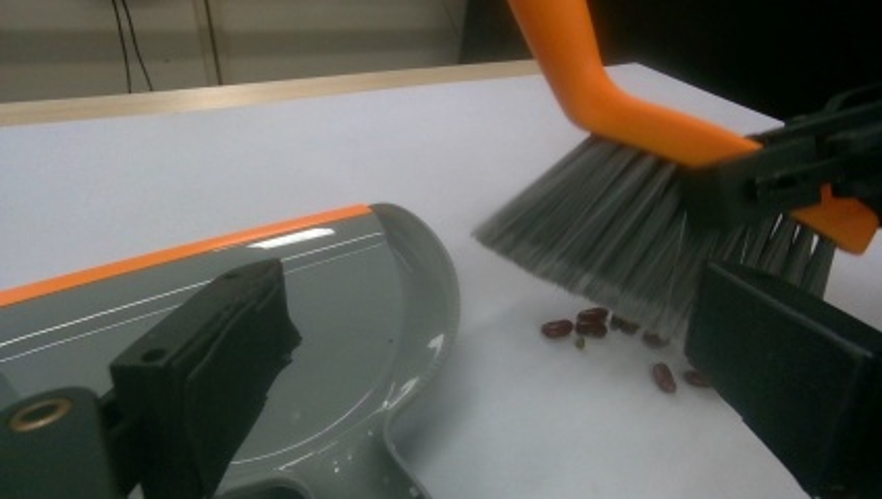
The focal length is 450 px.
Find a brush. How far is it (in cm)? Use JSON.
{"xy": [595, 229], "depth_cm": 16.9}
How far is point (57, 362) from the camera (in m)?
0.170
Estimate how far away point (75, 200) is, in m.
0.247
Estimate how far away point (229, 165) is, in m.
0.296
